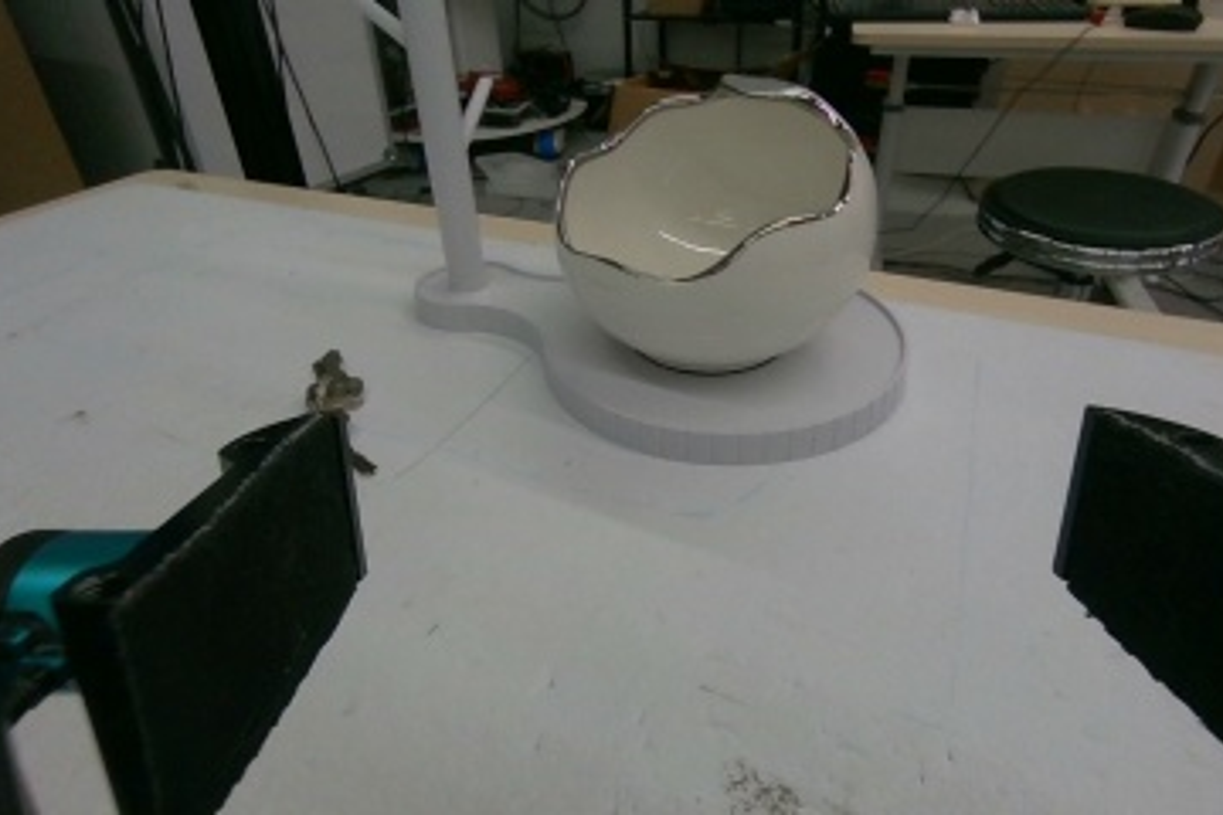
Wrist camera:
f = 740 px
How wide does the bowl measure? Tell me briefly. 12.3 cm wide.
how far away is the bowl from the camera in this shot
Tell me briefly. That's 35.8 cm.
